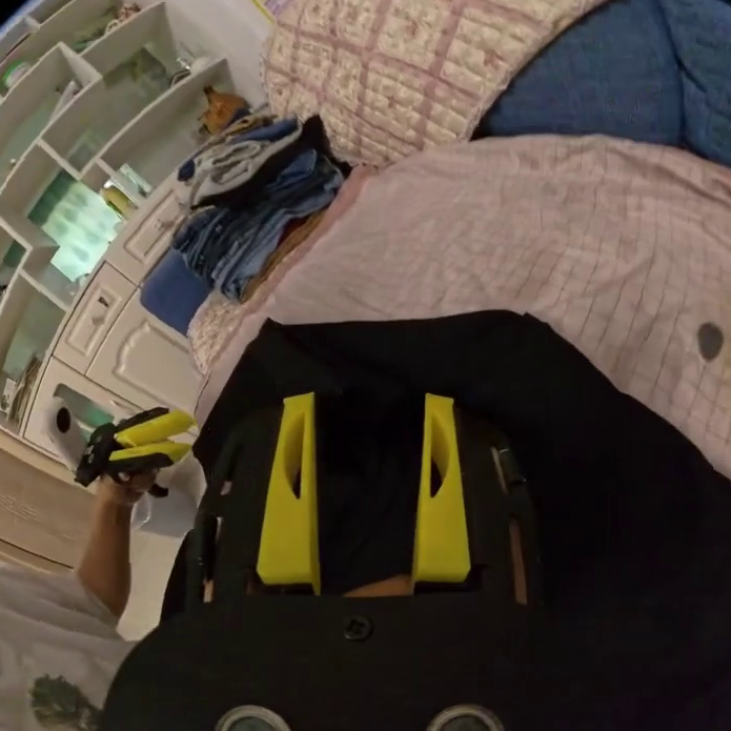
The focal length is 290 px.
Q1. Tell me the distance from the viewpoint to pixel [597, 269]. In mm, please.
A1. 223

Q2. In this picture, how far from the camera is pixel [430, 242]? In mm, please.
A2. 389

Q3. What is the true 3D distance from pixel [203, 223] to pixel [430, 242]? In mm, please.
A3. 602

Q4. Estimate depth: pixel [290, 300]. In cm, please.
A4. 54.0

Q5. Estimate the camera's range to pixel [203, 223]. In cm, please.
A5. 65.7

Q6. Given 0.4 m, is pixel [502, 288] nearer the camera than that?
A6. yep

